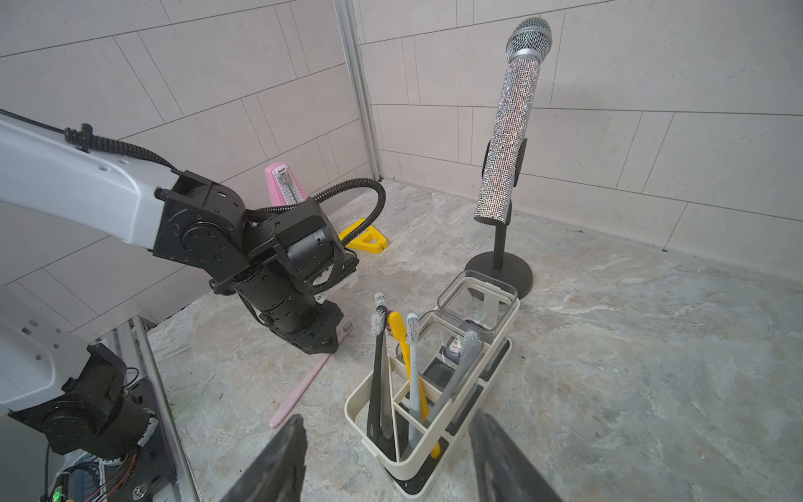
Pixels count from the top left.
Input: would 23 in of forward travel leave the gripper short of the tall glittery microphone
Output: no
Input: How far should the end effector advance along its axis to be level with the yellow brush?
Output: 5.4 in
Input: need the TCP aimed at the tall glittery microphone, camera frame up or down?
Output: up
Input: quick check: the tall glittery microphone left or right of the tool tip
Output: right
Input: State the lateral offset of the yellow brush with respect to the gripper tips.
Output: right by 0.1 in
